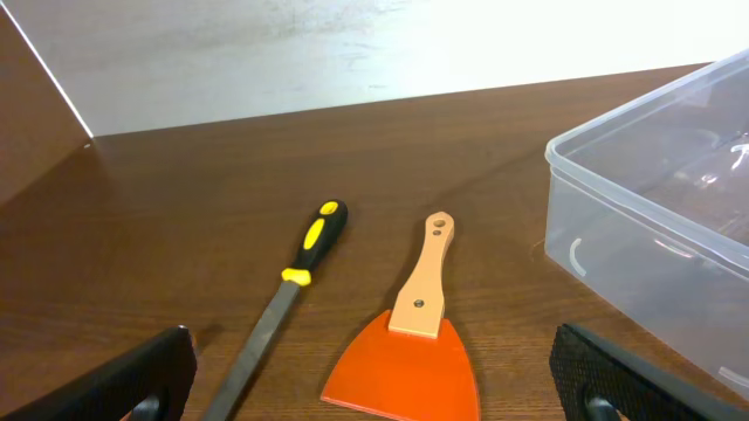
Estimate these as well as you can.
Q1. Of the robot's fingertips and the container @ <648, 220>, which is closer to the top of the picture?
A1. the container @ <648, 220>

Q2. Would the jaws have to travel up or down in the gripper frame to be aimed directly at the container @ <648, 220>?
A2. down

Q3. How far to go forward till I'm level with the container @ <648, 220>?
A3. around 4.2 inches

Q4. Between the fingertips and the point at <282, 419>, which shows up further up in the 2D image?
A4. the fingertips

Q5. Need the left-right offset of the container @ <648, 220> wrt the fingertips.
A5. right by 5.8 inches

